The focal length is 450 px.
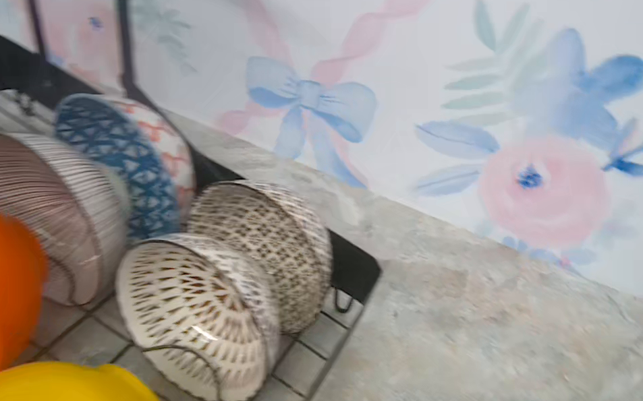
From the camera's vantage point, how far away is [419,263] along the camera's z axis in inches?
18.52

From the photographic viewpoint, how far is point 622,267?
497 millimetres

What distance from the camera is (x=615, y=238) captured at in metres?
0.484

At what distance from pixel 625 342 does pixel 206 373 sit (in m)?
0.433

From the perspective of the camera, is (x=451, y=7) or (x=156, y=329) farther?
(x=451, y=7)

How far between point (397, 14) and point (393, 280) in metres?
0.234

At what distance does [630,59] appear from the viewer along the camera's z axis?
15.84 inches

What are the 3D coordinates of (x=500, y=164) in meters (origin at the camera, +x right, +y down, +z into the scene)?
(0.194, -0.034, 0.486)

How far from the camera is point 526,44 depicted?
0.423 m

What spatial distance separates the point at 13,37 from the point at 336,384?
1.711ft

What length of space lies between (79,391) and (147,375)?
12.4 cm

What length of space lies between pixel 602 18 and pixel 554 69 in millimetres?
50

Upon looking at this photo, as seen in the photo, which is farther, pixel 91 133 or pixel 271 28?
pixel 271 28

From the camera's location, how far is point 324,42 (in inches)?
18.96

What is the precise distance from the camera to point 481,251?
19.98 inches

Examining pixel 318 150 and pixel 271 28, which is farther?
pixel 318 150

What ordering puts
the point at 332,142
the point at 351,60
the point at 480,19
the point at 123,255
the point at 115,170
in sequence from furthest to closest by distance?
1. the point at 332,142
2. the point at 351,60
3. the point at 480,19
4. the point at 115,170
5. the point at 123,255

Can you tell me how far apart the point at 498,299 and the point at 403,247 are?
113 mm

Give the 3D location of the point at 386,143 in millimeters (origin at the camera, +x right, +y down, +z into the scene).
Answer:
(74, -56, 514)

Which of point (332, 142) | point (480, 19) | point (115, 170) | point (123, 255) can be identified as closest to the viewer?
point (123, 255)

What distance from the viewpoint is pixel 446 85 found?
0.464 metres

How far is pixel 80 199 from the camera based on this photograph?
29.5cm

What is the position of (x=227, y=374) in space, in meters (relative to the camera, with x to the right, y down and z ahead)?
(-0.067, 0.118, 0.319)
